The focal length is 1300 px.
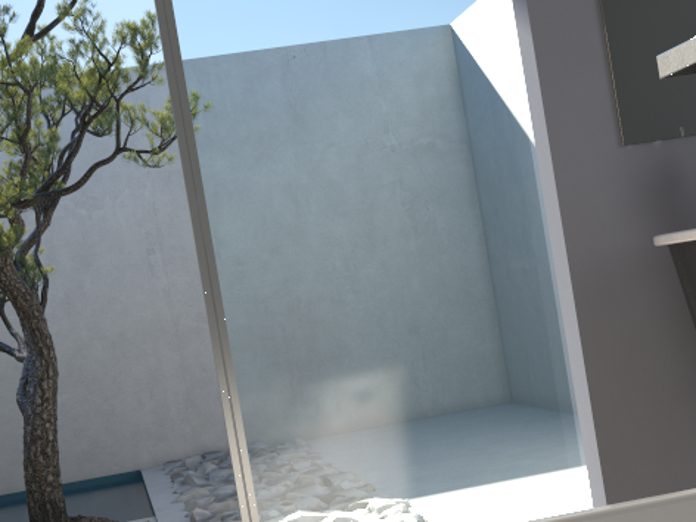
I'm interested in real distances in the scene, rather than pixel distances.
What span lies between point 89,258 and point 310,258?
5903 millimetres

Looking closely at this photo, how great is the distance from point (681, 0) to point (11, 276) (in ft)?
11.9

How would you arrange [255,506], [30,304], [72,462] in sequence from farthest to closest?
1. [72,462]
2. [30,304]
3. [255,506]

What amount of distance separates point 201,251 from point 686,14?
1.36 meters

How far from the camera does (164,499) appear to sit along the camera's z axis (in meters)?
7.19

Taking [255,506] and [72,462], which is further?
[72,462]

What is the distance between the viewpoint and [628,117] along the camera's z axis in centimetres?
331

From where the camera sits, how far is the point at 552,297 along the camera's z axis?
11.1 feet

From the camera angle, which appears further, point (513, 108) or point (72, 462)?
point (72, 462)

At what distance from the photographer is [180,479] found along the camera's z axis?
7.67 meters

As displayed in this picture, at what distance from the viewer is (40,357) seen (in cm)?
598

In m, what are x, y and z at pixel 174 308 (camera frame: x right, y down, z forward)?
(-1.20, 0.33, 9.02)

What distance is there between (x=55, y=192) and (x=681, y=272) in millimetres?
3155

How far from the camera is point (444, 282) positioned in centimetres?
333

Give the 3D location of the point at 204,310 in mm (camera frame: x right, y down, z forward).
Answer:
(-1002, 346, 9055)

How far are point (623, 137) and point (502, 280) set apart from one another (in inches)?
18.3

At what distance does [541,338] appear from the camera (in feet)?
11.1

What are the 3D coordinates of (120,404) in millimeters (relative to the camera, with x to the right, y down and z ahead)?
(-1572, 992, 8910)

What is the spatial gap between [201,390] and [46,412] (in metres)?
3.15

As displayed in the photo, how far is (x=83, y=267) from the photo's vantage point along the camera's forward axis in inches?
351

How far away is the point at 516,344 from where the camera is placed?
3358 mm

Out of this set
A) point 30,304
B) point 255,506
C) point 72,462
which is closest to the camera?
point 255,506

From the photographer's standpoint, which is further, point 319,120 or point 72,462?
point 72,462
